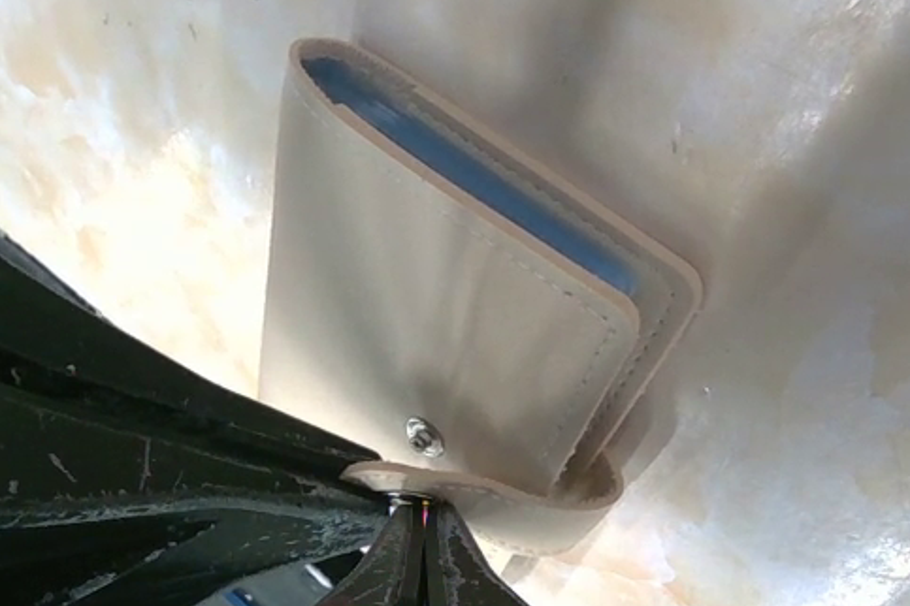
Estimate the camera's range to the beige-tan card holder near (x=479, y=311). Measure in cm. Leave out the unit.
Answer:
12.2
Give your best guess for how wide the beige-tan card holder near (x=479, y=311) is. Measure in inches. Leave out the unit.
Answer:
2.7
